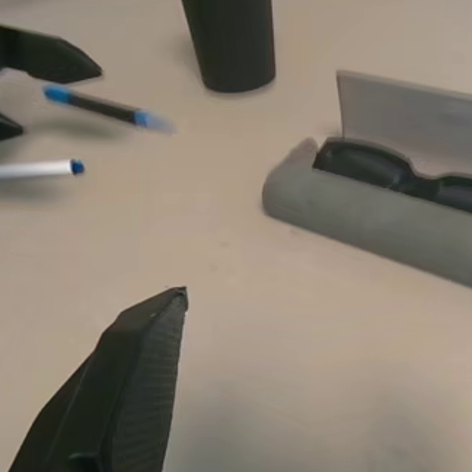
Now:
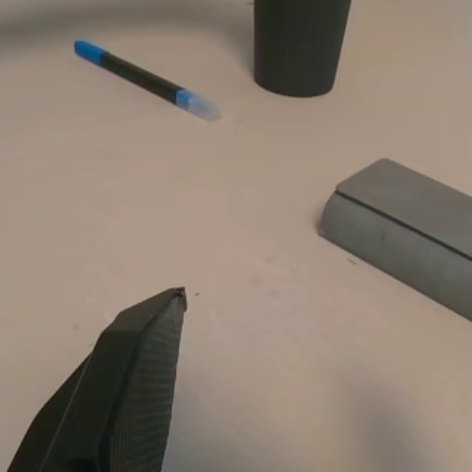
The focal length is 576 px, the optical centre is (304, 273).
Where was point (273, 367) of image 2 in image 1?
[229, 333]
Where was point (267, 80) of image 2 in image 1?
[215, 83]
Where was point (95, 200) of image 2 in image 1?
[71, 223]
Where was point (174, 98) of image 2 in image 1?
[133, 119]
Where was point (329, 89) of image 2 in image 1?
[272, 79]
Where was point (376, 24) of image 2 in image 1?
[319, 4]
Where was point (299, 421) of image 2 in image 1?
[253, 372]
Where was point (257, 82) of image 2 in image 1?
[207, 87]
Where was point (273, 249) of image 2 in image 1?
[226, 235]
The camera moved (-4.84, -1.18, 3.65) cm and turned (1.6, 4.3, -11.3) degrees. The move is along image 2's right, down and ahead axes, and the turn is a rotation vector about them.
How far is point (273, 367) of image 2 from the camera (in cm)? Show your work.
In image 1: (229, 333)
Lens distortion: small
Corrected for the turn = (229, 333) rotated by (-1.6, -4.3, 11.3) degrees = (172, 330)
Parallax in x = 172 − 273 = -101 px
Pixels from centre = 172 − 304 = -132 px
Depth = (focal length × move right − pixels from centre × move ahead) ÷ parallax = (576 × (-4.84) − (-132) × 3.65) ÷ (-101) = (-2787.84 − (-481.8)) ÷ (-101) = -2306.04 ÷ (-101) = 22.8 cm
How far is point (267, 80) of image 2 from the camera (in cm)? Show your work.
In image 1: (215, 83)
Lens distortion: small
Corrected for the turn = (215, 83) rotated by (-1.6, -4.3, 11.3) degrees = (209, 80)
Parallax in x = 209 − 267 = -58 px
Pixels from centre = 209 − 304 = -95 px
Depth = (focal length × move right − pixels from centre × move ahead) ÷ parallax = (576 × (-4.84) − (-95) × 3.65) ÷ (-58) = (-2787.84 − (-346.75)) ÷ (-58) = -2441.09 ÷ (-58) = 42.1 cm
